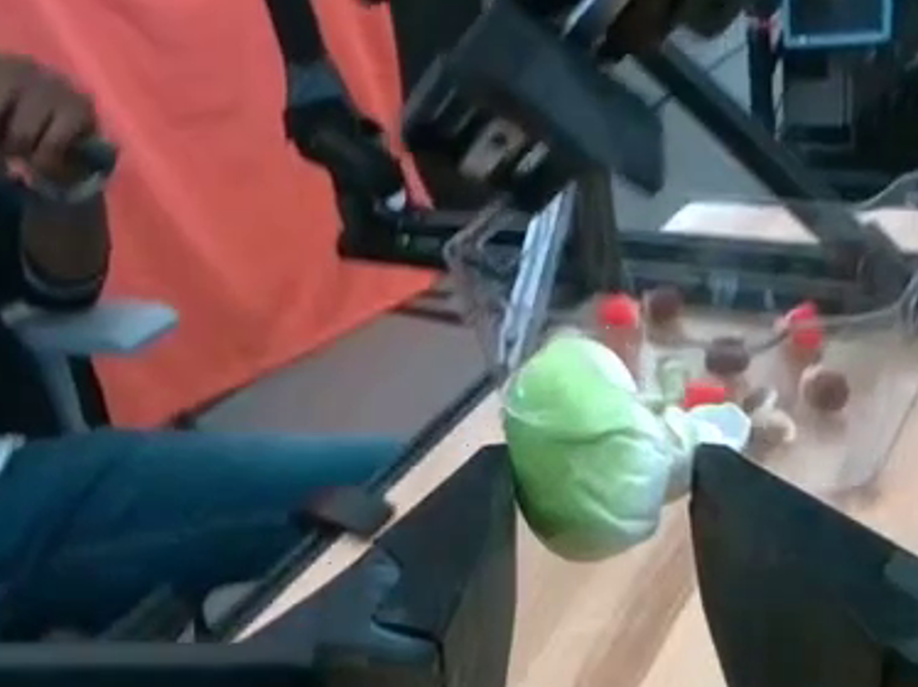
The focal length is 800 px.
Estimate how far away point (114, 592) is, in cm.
74.3
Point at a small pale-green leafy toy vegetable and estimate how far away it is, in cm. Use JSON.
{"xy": [595, 447], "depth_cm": 9.2}
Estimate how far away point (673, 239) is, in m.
0.60
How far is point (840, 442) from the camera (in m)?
0.41
